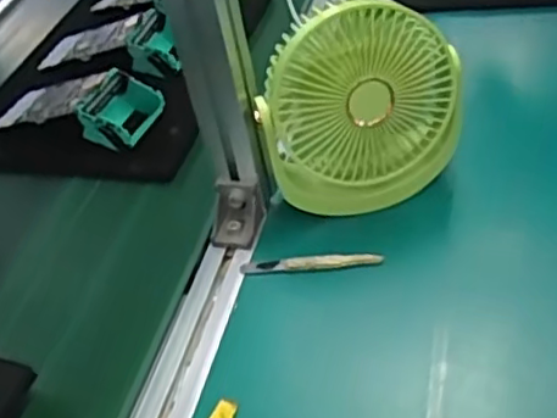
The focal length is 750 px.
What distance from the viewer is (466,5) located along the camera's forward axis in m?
0.881

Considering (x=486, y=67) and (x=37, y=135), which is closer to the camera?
(x=37, y=135)

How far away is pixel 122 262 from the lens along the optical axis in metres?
0.684

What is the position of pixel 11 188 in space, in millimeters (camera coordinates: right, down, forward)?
(-251, -20, 735)

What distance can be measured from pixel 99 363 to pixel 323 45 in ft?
1.068

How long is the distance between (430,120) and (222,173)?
17.9 cm

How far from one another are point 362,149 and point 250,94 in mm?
106

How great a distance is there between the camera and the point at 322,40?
556mm

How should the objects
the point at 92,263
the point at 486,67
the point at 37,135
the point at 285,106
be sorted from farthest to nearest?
1. the point at 486,67
2. the point at 37,135
3. the point at 92,263
4. the point at 285,106

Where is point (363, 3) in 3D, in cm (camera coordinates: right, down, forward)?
(6.4, -15.3, 55.0)

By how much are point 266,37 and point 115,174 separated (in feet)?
1.196

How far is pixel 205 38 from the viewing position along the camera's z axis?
54.8cm

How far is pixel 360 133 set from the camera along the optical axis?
0.603 metres

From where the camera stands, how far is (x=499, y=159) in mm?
1125

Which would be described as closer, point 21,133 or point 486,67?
point 21,133

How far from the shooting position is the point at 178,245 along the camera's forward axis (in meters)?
0.701

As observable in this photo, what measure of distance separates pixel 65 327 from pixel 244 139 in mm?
223

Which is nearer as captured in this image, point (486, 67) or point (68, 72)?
point (68, 72)

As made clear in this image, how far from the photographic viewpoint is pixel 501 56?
0.935m

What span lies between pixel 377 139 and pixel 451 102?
67 mm

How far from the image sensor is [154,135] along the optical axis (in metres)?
0.735

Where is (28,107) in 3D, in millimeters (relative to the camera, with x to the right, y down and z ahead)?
(-255, -104, 794)

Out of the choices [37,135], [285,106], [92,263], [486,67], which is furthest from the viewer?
[486,67]
